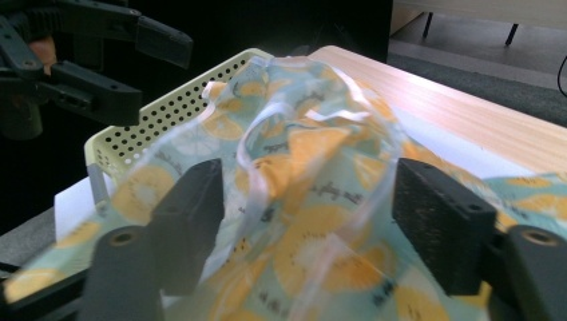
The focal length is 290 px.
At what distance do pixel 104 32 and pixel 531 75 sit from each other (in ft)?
5.405

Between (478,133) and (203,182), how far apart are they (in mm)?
396

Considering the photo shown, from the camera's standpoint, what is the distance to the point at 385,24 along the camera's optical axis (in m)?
1.232

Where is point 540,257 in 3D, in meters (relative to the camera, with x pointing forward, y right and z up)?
(0.056, 0.050, -0.019)

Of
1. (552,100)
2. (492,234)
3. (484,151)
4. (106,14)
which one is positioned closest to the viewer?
(492,234)

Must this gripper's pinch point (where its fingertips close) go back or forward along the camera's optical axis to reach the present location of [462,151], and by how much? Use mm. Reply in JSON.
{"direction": "forward", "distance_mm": 224}

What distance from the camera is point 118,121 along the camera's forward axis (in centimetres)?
15.0

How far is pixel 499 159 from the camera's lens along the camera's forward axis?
316mm

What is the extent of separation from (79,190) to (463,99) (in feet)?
2.014

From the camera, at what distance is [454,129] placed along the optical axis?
1.256 ft

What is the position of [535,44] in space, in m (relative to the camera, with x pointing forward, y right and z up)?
(1.392, 1.217, 0.556)

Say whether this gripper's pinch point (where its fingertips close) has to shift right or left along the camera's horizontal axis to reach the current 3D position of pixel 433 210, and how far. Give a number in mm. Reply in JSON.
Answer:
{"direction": "right", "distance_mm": 33}

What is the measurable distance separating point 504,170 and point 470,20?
70.88 inches

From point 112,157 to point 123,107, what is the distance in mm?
329

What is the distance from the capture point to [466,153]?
333 mm

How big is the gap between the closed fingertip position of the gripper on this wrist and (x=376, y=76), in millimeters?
449

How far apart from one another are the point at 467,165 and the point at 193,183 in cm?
33.4

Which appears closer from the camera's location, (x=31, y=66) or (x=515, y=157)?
(x=31, y=66)

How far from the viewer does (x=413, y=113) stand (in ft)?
1.382

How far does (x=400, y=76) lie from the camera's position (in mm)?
492

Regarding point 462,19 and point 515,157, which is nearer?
point 515,157

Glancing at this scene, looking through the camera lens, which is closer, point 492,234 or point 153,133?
point 492,234

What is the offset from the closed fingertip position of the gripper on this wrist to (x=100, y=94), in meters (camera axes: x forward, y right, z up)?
(0.020, -0.092, 0.037)

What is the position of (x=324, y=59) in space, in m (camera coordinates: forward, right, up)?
(0.591, 0.084, 0.205)

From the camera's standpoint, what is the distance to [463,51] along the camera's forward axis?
4.935 feet

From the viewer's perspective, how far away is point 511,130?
360mm

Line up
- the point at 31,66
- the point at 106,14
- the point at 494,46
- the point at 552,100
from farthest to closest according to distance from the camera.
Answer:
the point at 494,46
the point at 552,100
the point at 106,14
the point at 31,66
